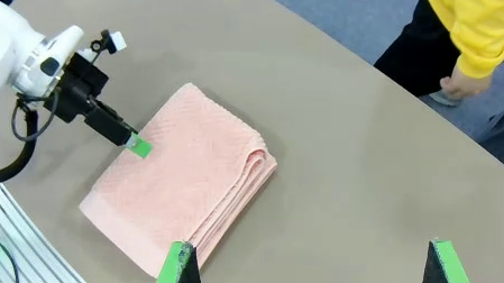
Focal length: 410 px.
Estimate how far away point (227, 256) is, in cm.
60.6
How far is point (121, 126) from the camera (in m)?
0.517
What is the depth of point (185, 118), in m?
0.603
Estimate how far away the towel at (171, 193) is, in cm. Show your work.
Actual size: about 25.9 cm
Endpoints: (126, 254), (232, 114)
Apparent size = sqrt((232 - 126)^2 + (254 - 114)^2) = 176 px
Depth = focal length * actual size / apparent size = 410 * 25.9 / 176 = 60.3 cm
